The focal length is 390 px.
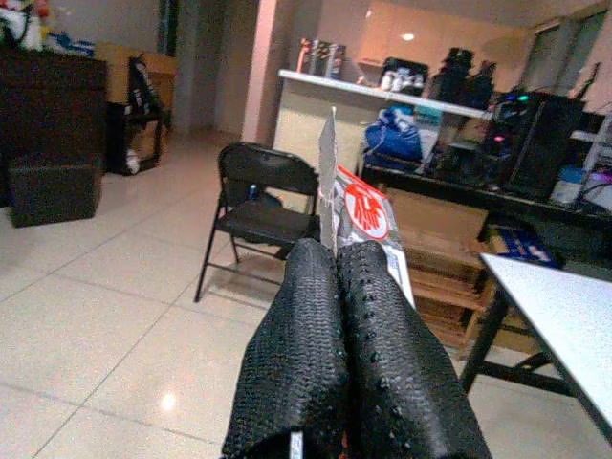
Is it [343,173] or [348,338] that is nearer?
[348,338]

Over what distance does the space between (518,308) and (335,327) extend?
664 millimetres

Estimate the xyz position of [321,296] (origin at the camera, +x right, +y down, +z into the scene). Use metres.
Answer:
(0.003, 0.013, 0.070)

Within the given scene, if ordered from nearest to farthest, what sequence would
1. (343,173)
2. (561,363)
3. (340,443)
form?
1. (340,443)
2. (343,173)
3. (561,363)

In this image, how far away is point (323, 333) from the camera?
0.062m

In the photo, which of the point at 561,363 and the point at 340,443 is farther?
the point at 561,363

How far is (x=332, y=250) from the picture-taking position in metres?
0.103

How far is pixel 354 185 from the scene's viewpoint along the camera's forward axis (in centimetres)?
15.3

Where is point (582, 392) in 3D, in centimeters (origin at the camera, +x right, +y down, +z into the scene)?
(31.3, 18.8, 43.3)

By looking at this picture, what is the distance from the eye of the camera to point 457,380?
0.202 feet

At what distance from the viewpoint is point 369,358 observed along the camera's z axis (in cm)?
6.1

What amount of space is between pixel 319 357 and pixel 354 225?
3.03 inches

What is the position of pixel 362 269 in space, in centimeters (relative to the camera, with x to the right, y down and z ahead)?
(1.2, 0.9, 8.0)

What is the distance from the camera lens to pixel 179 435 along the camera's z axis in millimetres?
1019

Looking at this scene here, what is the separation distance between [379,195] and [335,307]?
0.104 metres

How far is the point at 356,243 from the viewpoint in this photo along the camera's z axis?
9.3 cm

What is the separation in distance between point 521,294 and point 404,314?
2.331ft

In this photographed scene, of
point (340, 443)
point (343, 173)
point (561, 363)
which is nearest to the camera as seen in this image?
point (340, 443)

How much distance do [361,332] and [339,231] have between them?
0.184 feet

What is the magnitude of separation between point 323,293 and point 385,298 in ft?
0.037

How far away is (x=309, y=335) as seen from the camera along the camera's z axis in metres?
0.061

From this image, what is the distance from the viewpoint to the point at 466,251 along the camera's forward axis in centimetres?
149.7

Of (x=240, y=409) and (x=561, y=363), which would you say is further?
(x=561, y=363)
